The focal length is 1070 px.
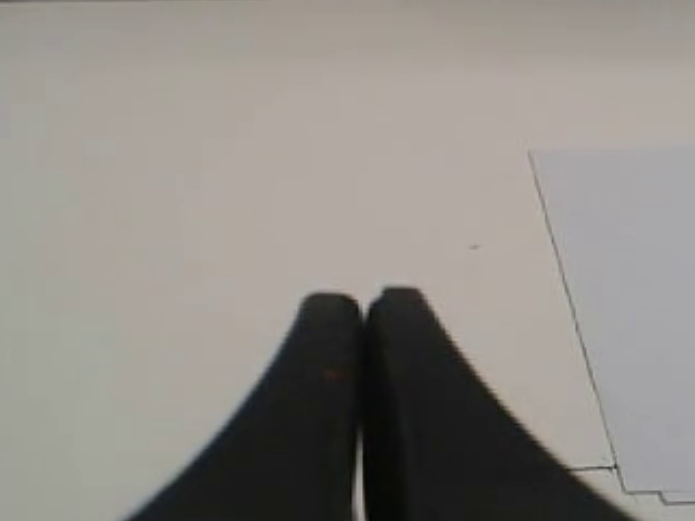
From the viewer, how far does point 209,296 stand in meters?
0.452

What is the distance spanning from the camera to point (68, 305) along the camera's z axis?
17.75 inches

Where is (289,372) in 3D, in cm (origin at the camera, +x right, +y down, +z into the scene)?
(-0.5, 1.0, 9.7)

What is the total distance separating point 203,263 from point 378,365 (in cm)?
37.5

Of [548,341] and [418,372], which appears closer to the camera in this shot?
[418,372]

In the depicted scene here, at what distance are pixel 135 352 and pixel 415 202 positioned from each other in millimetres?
151

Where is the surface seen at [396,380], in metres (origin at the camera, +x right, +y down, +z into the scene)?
(0.004, 0.011, 0.097)

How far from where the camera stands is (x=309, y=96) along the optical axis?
58.8 centimetres

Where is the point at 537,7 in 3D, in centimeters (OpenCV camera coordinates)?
(12.4, -16.4, 68.1)

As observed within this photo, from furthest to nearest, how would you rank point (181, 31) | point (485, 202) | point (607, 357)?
point (181, 31) → point (485, 202) → point (607, 357)

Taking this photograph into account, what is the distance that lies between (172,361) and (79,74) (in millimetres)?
260

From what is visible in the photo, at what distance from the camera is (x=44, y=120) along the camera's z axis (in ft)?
1.889

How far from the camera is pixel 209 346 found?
0.428 m

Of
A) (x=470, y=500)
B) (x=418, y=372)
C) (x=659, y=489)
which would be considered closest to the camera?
(x=470, y=500)

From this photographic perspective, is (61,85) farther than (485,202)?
Yes

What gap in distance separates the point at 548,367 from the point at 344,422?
0.334 metres

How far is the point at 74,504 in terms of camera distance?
14.61 inches

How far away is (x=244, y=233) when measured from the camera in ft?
1.598

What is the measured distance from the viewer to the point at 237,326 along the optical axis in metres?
0.437

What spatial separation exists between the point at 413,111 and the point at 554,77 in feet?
0.299

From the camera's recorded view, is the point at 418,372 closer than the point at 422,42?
Yes

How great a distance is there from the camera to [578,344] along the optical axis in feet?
1.391

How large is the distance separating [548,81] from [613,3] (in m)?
0.125
